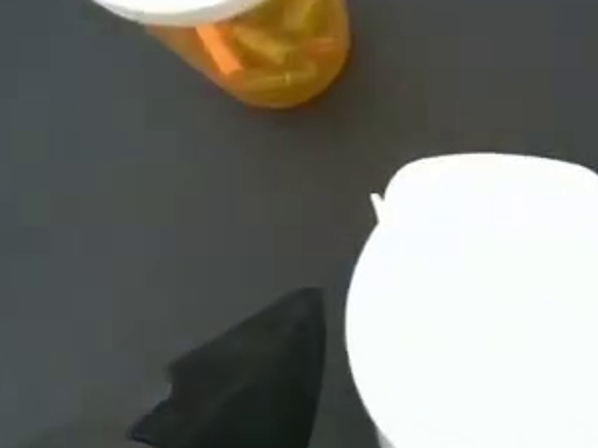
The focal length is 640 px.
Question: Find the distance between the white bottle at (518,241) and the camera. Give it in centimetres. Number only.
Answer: 8

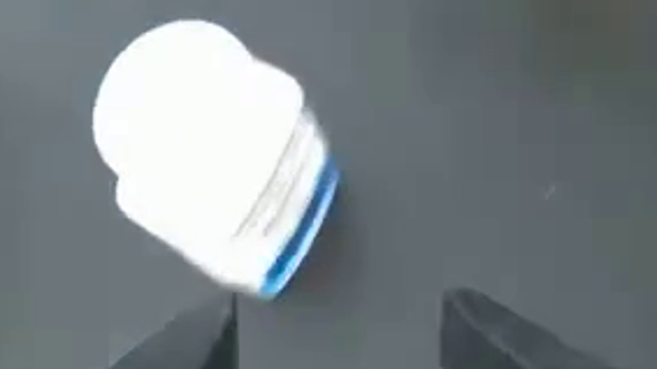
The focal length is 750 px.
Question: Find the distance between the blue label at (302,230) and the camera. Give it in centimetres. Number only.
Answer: 22

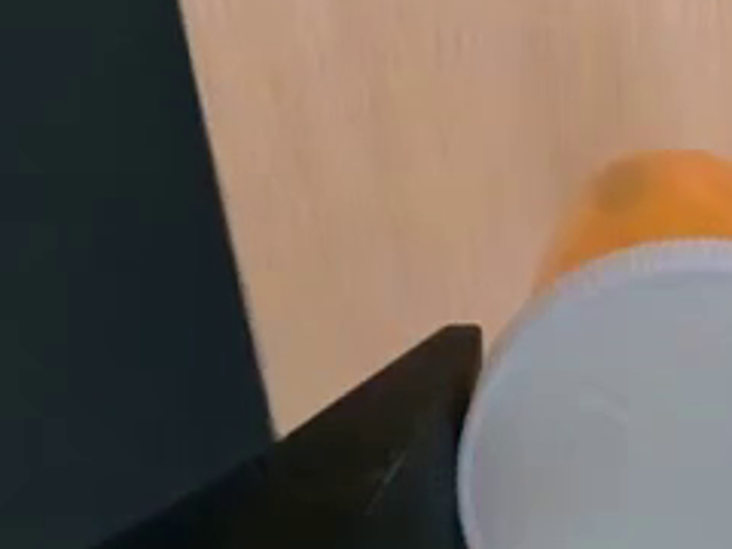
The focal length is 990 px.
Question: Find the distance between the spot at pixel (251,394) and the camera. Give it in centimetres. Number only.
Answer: 25

